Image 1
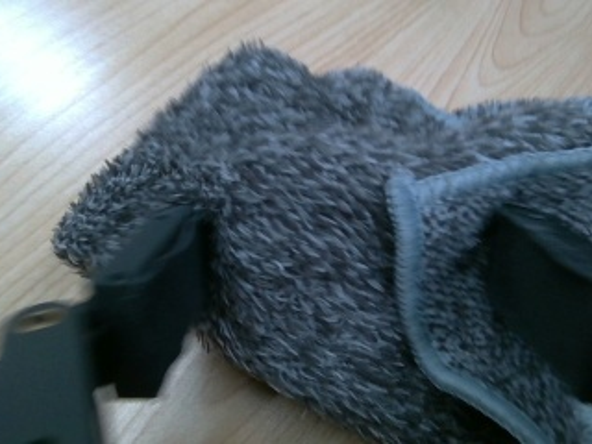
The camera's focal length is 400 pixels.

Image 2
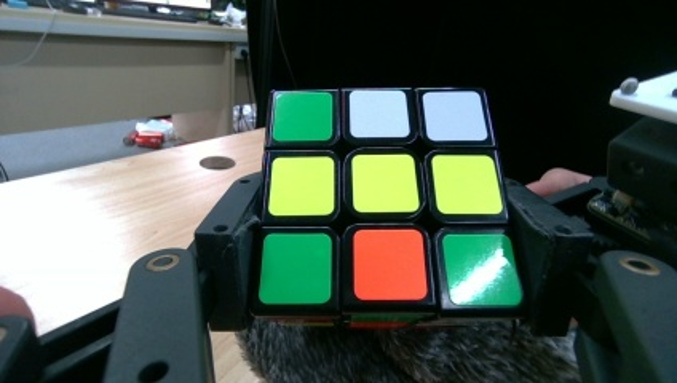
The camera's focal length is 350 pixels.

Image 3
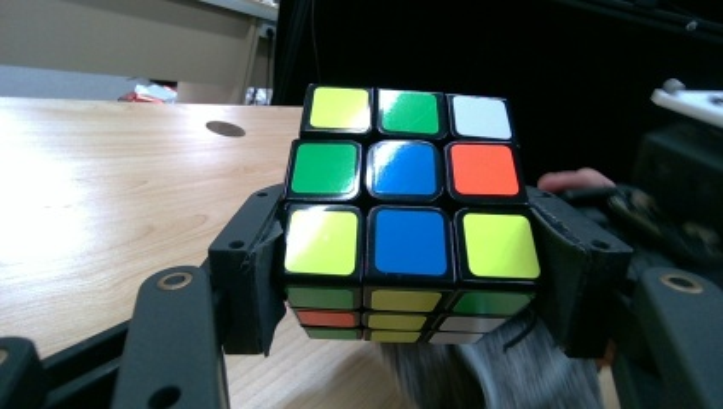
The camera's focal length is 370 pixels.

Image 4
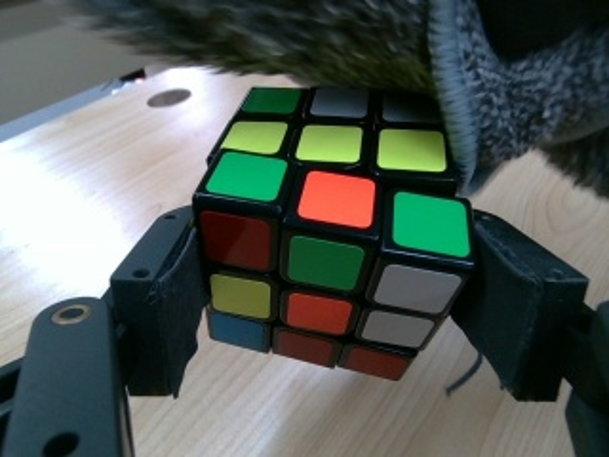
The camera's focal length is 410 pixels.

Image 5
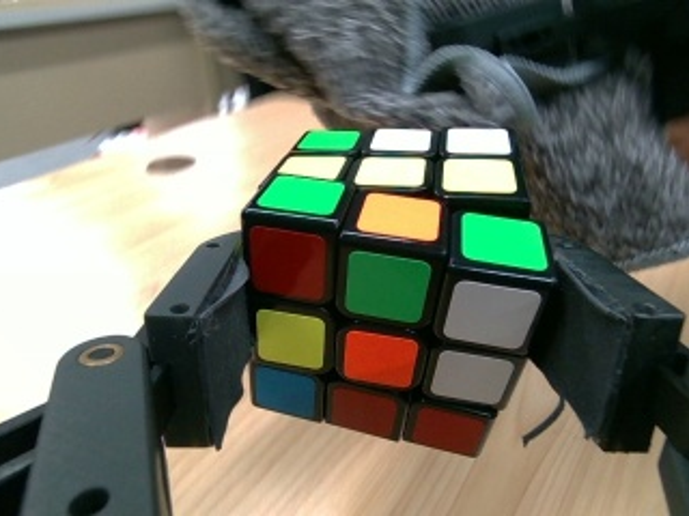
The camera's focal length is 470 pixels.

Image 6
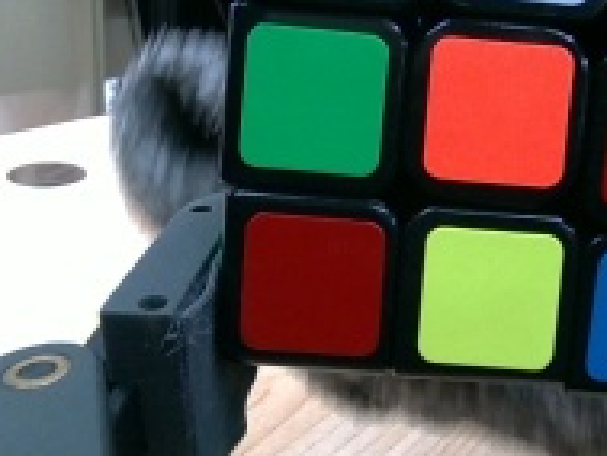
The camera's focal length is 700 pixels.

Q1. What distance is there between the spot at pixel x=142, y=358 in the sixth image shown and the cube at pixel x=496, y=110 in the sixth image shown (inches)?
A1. 1.8

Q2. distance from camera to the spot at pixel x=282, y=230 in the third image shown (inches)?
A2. 3.3

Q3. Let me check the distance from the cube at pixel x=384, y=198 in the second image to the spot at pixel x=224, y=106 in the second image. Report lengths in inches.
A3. 78.4

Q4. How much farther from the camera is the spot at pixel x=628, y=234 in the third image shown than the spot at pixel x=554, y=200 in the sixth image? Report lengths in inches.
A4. 3.8

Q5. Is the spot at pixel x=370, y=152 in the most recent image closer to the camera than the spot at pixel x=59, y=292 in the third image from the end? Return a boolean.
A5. True

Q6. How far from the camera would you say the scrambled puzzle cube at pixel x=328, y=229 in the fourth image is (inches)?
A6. 3.2

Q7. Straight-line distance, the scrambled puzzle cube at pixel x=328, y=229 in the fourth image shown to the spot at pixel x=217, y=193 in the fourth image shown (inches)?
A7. 0.9

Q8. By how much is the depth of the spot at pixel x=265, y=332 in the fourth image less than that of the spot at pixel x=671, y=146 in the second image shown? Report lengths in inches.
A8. 1.2

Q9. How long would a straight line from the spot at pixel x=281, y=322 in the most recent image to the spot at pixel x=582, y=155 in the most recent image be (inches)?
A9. 1.6

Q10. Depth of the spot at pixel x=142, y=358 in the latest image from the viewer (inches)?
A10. 3.0

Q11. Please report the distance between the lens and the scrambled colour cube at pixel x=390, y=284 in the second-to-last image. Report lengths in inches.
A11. 3.3

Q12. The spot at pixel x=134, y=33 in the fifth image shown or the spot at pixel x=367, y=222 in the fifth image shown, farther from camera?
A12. spot at pixel x=134, y=33 in the fifth image shown

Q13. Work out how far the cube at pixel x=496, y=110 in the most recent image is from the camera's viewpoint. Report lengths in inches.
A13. 3.0

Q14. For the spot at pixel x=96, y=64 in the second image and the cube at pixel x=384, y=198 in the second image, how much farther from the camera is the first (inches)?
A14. 49.5

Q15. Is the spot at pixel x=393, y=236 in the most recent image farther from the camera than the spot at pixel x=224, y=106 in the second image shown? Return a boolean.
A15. False

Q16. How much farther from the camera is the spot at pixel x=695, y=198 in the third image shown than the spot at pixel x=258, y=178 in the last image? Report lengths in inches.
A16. 3.0

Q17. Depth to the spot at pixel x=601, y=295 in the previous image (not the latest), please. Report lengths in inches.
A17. 2.9

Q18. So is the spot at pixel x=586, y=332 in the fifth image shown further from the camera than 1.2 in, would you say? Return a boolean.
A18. True

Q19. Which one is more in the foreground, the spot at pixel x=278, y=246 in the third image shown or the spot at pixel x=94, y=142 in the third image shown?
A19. spot at pixel x=278, y=246 in the third image shown

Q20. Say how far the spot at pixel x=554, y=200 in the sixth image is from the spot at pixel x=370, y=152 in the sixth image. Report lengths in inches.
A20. 0.9

